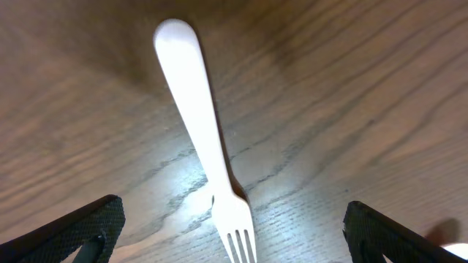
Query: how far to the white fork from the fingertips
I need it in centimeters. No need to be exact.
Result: 9 centimetres
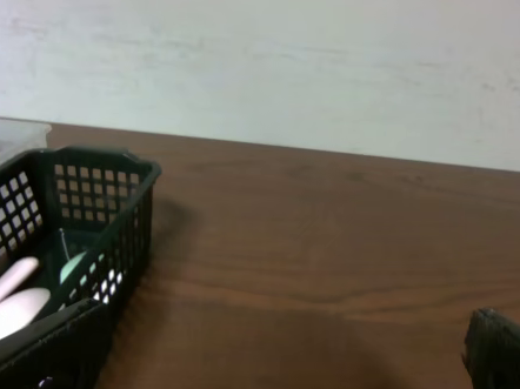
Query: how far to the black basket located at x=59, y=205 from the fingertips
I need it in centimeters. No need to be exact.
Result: 35 centimetres
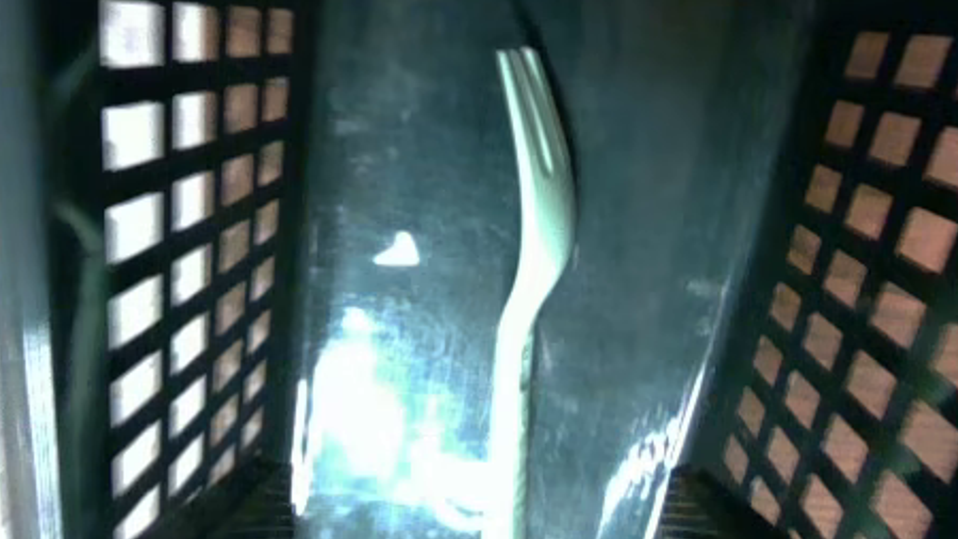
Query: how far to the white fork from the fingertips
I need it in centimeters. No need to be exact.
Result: 8 centimetres
